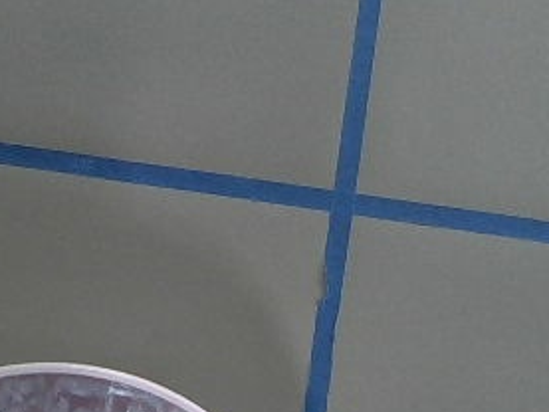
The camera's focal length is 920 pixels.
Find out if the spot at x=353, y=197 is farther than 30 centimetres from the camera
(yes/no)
Yes
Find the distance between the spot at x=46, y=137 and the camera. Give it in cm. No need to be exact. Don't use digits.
Forty-two centimetres
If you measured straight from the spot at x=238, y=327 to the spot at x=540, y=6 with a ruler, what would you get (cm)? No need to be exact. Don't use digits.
Twenty centimetres
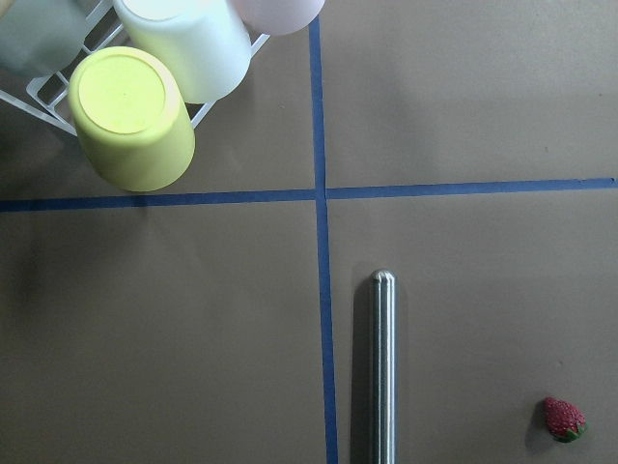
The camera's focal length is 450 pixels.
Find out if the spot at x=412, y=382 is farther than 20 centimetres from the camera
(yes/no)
Yes
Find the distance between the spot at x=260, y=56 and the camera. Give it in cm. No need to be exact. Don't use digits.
Forty centimetres
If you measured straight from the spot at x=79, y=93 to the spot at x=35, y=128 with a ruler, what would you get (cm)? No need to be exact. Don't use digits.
Twenty centimetres
